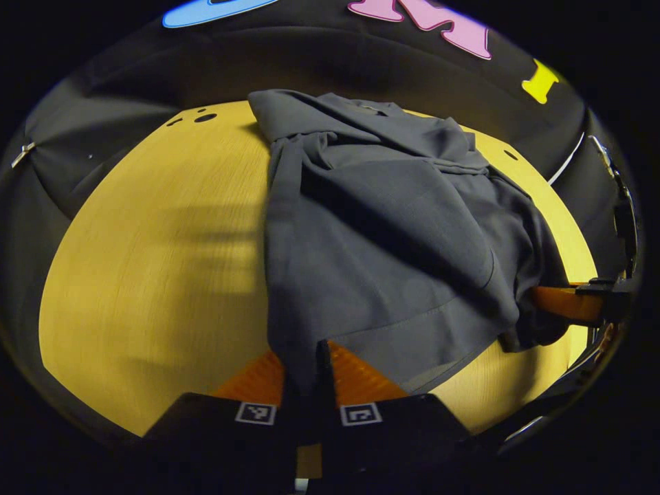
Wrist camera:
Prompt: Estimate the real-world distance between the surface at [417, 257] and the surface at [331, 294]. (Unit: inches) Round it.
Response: About 3 in, straight-line.

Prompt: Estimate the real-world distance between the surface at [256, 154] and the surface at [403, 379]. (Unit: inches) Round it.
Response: About 12 in, straight-line.

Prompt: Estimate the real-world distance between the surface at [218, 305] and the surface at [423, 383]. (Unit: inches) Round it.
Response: About 6 in, straight-line.

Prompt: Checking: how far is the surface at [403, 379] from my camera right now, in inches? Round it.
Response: About 5 in from the camera.

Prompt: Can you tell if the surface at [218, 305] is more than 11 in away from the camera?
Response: No

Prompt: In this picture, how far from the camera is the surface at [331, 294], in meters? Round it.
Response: 0.15 m from the camera.

